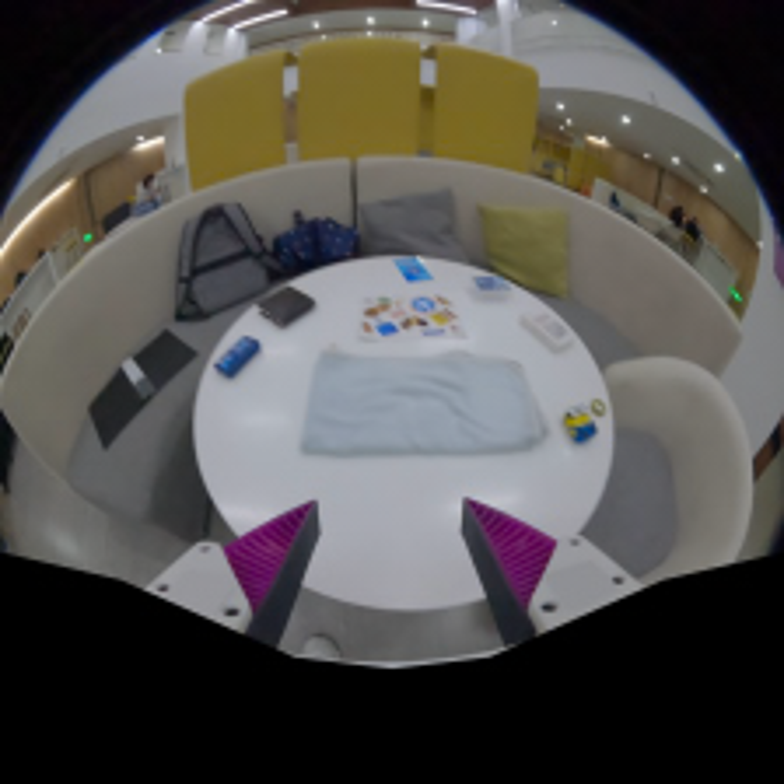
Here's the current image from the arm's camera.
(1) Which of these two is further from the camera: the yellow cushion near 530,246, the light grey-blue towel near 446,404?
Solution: yellow cushion
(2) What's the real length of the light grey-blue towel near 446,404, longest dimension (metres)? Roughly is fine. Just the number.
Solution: 0.37
